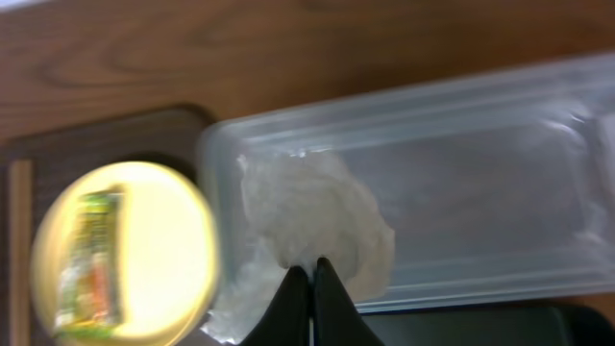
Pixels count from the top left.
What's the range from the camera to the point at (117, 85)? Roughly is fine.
13 in

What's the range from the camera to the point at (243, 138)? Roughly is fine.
12 in

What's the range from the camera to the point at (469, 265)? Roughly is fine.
10 in

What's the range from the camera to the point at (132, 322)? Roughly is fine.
12 in

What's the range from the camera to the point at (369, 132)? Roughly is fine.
11 in

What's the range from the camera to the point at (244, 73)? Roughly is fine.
13 in

